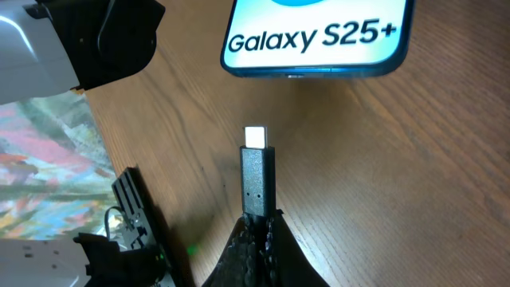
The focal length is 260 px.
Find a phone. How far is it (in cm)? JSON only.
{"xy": [295, 38], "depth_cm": 10.0}
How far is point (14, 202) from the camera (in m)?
0.89
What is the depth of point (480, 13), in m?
0.30
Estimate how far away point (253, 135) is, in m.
0.09
